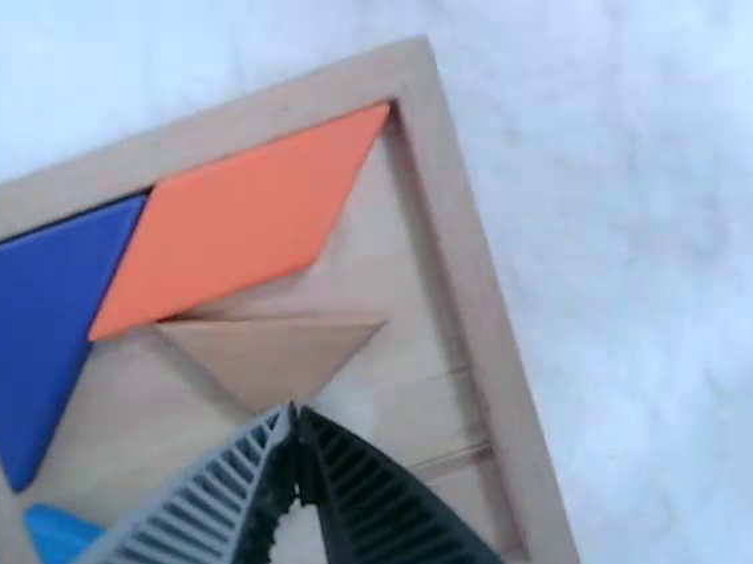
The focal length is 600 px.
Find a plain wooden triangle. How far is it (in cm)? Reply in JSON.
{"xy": [270, 361], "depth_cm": 12.2}
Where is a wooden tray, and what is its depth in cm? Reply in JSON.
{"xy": [434, 390], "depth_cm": 12.5}
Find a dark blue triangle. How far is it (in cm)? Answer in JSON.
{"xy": [16, 304], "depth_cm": 11.5}
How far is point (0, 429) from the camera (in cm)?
12.1
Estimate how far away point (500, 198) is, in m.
0.120
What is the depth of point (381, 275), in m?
0.121
